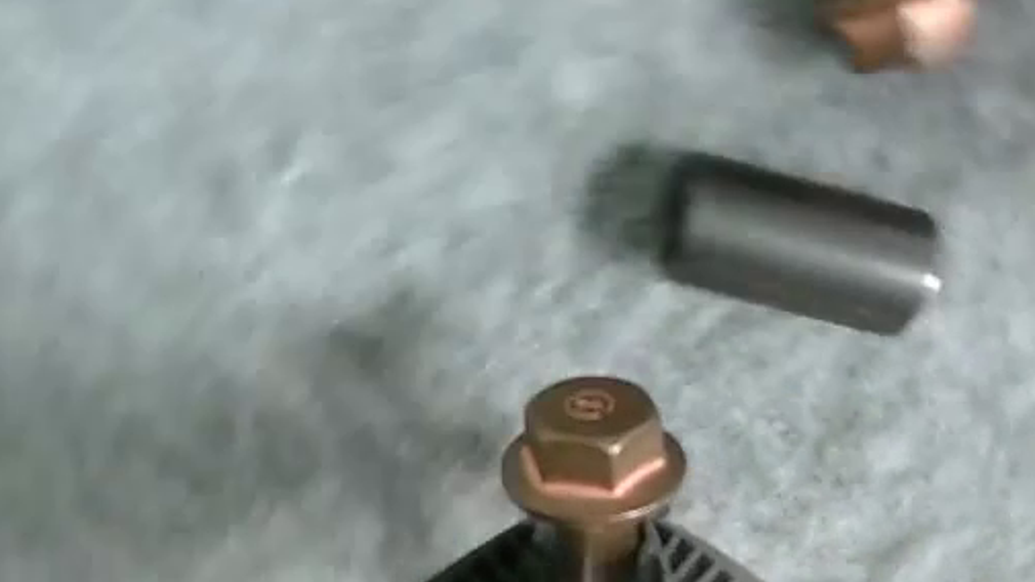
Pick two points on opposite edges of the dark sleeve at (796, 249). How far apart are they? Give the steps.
Physical span ≈ 1.7 cm
Opposite edges: (782, 308), (814, 183)
Span in pixels = sqrt((814 - 782)^2 + (308 - 183)^2) = 129 px
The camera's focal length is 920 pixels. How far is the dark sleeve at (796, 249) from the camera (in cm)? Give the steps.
Depth = focal length * physical span / span in pixels = 920 * 1.7 / 129 = 12.1 cm
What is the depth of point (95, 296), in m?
0.133
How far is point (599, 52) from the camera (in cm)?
11.8
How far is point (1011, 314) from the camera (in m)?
0.138
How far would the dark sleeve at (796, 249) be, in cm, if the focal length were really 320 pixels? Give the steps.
Depth = focal length * physical span / span in pixels = 320 * 1.7 / 129 = 4.2 cm
